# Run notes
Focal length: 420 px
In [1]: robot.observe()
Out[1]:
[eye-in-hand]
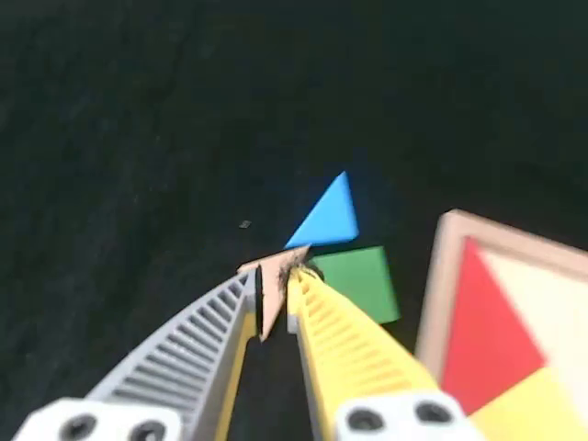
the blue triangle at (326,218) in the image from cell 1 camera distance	7.9 inches
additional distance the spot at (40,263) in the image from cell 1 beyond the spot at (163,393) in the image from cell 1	4.1 inches
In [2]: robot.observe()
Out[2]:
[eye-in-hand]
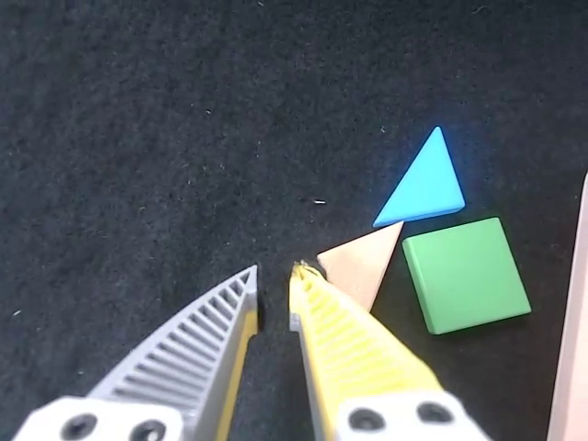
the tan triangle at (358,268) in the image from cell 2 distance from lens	5.8 inches
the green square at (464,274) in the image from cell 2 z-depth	5.7 inches
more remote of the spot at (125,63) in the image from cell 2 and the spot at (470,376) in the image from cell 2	the spot at (125,63) in the image from cell 2
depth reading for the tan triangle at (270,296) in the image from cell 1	7.5 inches
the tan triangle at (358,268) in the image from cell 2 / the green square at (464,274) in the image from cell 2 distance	1.4 inches
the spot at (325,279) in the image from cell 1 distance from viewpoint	7.5 inches
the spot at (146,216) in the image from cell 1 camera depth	7.7 inches
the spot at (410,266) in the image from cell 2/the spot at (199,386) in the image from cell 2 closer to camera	the spot at (199,386) in the image from cell 2
